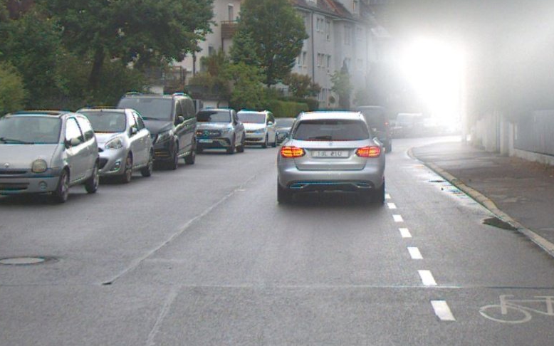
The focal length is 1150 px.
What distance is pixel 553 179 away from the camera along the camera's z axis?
22324 millimetres

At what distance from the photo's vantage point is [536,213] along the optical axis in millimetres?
16666

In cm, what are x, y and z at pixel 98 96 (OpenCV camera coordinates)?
(-676, -281, 4437)

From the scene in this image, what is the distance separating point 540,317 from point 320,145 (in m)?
9.20

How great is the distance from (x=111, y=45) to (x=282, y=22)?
3609 cm

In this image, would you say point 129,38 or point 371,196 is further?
point 129,38

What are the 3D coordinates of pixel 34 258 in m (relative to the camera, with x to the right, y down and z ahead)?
(-2.54, 0.85, 12.38)

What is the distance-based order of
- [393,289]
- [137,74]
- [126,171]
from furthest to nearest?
[137,74] → [126,171] → [393,289]

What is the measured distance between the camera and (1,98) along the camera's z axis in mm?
27292

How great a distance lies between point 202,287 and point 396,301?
1.77 m

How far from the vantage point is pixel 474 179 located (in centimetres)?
2427

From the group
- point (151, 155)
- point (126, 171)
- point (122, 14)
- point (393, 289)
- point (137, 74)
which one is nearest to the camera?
point (393, 289)

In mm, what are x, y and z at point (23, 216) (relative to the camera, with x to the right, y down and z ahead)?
(-3689, 598, 17176)

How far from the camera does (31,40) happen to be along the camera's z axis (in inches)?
1306

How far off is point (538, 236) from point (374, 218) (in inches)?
146

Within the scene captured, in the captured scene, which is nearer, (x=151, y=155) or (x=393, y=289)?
(x=393, y=289)

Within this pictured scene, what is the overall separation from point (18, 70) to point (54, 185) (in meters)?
15.1

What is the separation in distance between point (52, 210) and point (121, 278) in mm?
7891

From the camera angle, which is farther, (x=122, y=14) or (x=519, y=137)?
(x=122, y=14)

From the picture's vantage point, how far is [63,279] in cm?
1089

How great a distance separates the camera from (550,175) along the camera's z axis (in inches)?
922

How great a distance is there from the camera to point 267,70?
78.8 meters

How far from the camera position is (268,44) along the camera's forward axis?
3071 inches
